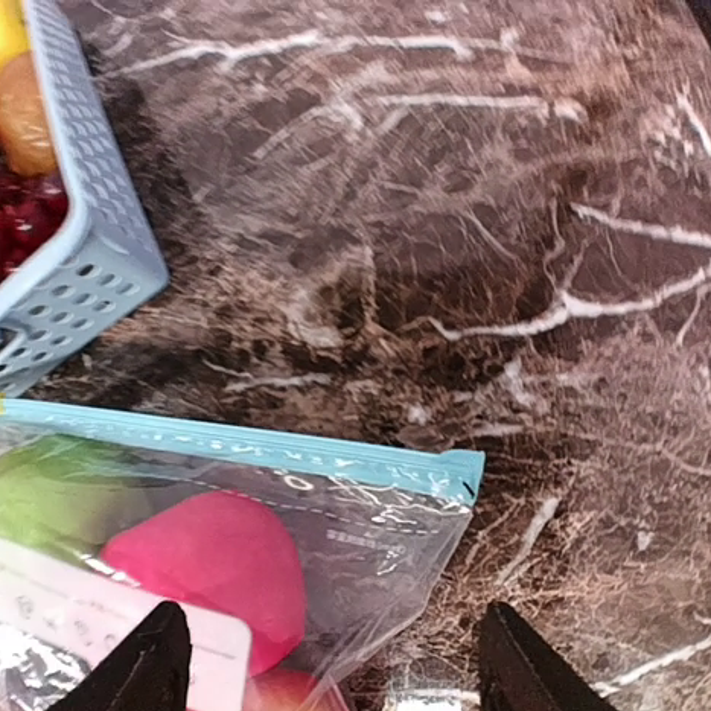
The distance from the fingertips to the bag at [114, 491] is 0.11 m.
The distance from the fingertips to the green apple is 0.12 m.
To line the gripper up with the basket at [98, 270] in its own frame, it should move 0.10 m to the left and 0.04 m up.
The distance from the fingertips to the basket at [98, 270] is 0.17 m.
